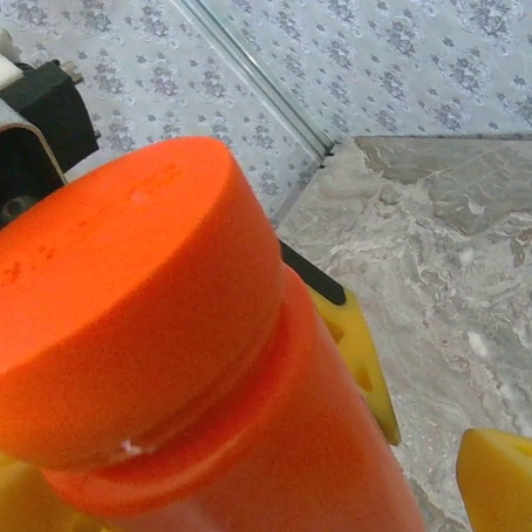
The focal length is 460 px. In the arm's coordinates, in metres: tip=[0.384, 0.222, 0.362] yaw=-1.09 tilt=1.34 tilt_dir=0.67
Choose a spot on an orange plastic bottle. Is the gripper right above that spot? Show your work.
Orange plastic bottle: pixel (274, 469)
Going straight down, the gripper lands at: (269, 454)
Error right in the image ≈ 0.022 m
Error up in the image ≈ -0.018 m
Image right, in the arm's axes = (cos(yaw), sin(yaw)) = (cos(-1.09), sin(-1.09)) = (0.462, -0.887)
Image up, in the arm's axes = (-sin(yaw), cos(yaw)) = (0.887, 0.462)
Move = error right · image right + error up · image up = 0.022 · (0.462, -0.887) + (-0.018) · (0.887, 0.462) = (-0.006, -0.028) m
Target = tip + move = (0.384, 0.222) + (-0.006, -0.028) = (0.378, 0.194) m
Distance to move = √((-0.006)² + (-0.028)²) = 0.029 m
Lined up (within 0.02 m)? 0.029 ≥ 0.02, so no
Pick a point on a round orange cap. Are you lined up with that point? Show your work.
Round orange cap: pixel (88, 293)
Going straight down, the gripper lands at: (269, 454)
Error right in the image ≈ 0.024 m, ignoring height (the point only appears left of the landing spot because of the viewpoint)
Error up in the image ≈ -0.012 m, ignoring height (the point only appears above the landing spot because of the viewpoint)
Image right, in the arm's axes = (cos(yaw), sin(yaw)) = (cos(-1.09), sin(-1.09)) = (0.462, -0.887)
Image up, in the arm's axes = (-sin(yaw), cos(yaw)) = (0.887, 0.462)
Move = error right · image right + error up · image up = 0.024 · (0.462, -0.887) + (-0.012) · (0.887, 0.462) = (0.000, -0.027) m
Target = tip + move = (0.384, 0.222) + (0.000, -0.027) = (0.384, 0.195) m
Distance to move = √(0.000² + (-0.027)²) = 0.027 m
Lined up (within 0.02 m)? 0.027 ≥ 0.02, so no
